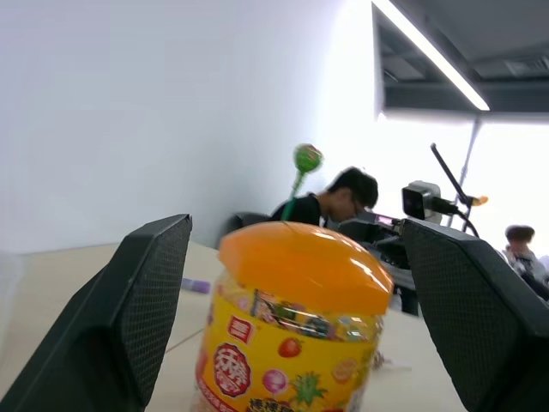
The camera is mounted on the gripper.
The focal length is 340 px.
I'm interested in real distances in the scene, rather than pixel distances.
Between the point at (381, 293) and the point at (202, 357), the distance is 121 millimeters.
Of the point at (455, 362) and the point at (202, 357), nearest the camera position is the point at (455, 362).
From the lens, the point at (203, 345) is about 222 millimeters away.
Measured from the camera, the farther of the point at (181, 264) and the point at (381, 293) is the point at (381, 293).
The depth of the point at (127, 268) is 66 millimeters.
The distance from the camera to the point at (318, 334) is 189 millimeters.
